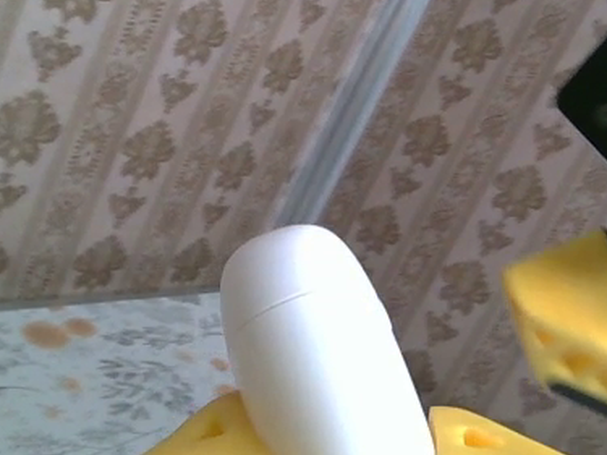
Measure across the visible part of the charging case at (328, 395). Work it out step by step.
Actual span ≈ 1.9 cm
Edge pixels: (253, 424), (406, 366)
Span in pixels = √((406 − 253)² + (424 − 366)²) = 164 px
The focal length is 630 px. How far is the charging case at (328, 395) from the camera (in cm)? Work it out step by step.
Depth = focal length × actual span / span in pixels = 630 × 1.9 / 164 = 7.3 cm
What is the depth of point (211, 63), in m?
0.660
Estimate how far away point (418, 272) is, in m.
0.824
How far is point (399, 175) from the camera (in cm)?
84.7
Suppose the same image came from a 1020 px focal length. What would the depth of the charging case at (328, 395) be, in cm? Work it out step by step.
Depth = focal length × actual span / span in pixels = 1020 × 1.9 / 164 = 11.8 cm
